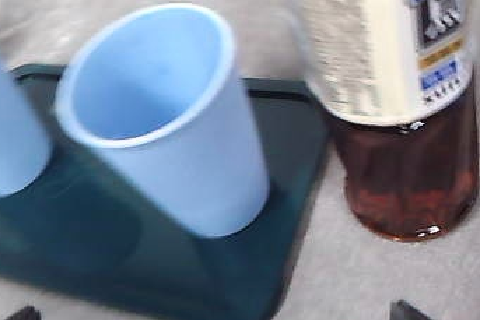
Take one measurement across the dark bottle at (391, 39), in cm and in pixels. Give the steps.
Real size ~ 5.9 cm
Opposite edges: (300, 42), (469, 37)
Apparent size = sqrt((469 - 300)**2 + (42 - 37)**2) = 169 px
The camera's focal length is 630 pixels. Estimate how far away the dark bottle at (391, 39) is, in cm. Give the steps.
Distance from the camera = focal length * real size / apparent size = 630 * 5.9 / 169 = 22.0 cm
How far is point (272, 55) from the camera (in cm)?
41.1
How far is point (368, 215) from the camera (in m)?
0.316
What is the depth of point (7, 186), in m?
0.406
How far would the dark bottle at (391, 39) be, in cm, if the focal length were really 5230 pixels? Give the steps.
Distance from the camera = focal length * real size / apparent size = 5230 * 5.9 / 169 = 182.6 cm
